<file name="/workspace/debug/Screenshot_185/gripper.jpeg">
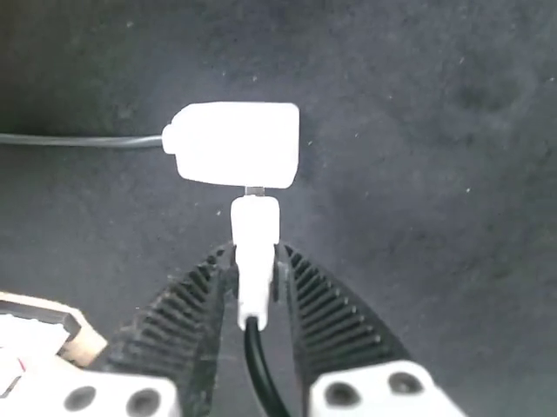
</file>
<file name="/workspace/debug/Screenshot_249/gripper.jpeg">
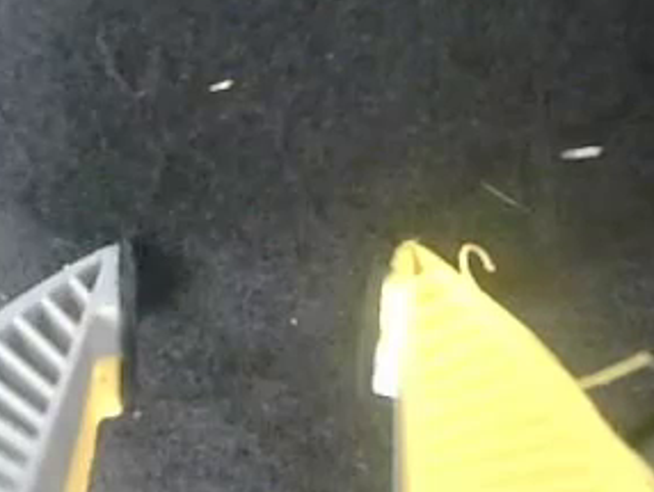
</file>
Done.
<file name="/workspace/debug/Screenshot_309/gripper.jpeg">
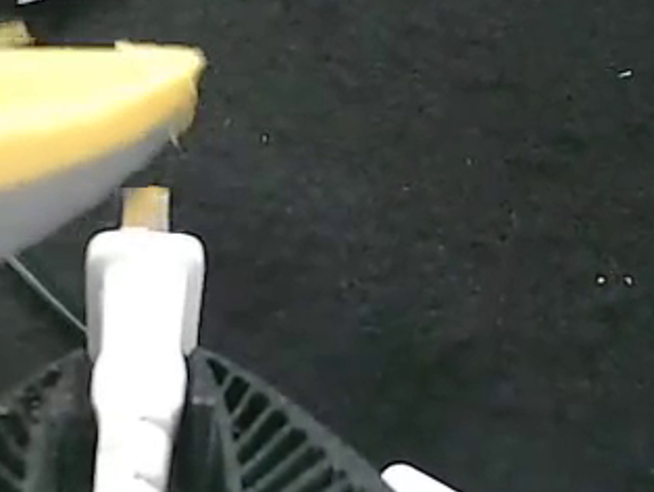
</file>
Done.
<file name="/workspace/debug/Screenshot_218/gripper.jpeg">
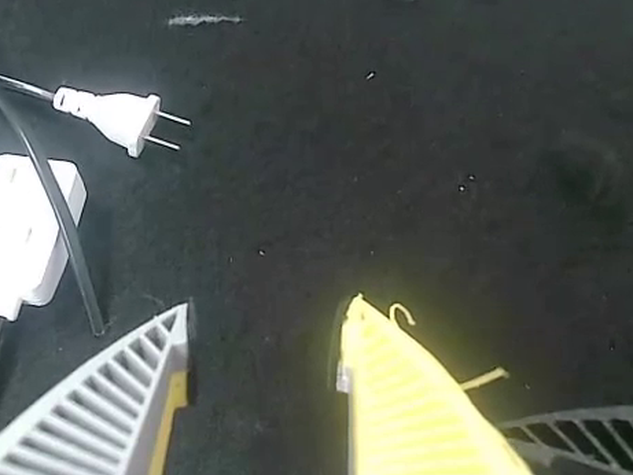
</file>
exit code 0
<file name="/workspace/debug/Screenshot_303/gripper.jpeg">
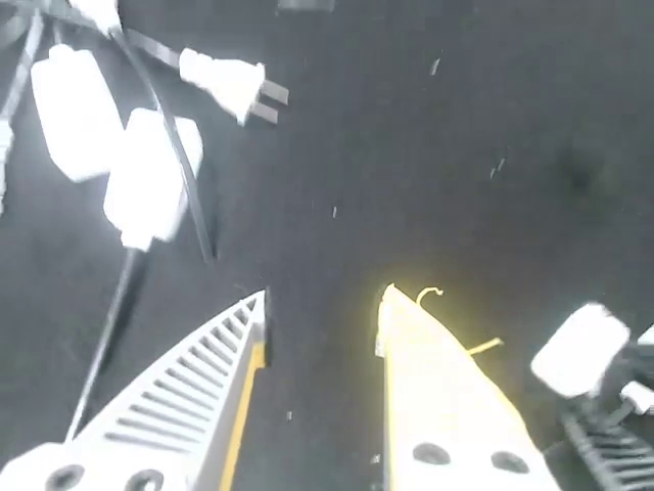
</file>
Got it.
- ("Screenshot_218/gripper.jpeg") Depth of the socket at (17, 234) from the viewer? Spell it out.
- nineteen centimetres
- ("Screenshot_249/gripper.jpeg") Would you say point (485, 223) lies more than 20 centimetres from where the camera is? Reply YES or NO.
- NO
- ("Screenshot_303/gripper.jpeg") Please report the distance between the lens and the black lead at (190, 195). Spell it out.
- nineteen centimetres
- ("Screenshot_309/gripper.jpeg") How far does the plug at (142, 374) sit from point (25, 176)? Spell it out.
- three centimetres
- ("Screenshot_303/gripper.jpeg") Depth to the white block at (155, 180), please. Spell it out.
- nineteen centimetres
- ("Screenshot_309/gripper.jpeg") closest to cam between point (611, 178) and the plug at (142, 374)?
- the plug at (142, 374)
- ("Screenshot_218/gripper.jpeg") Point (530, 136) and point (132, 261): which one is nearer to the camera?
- point (132, 261)
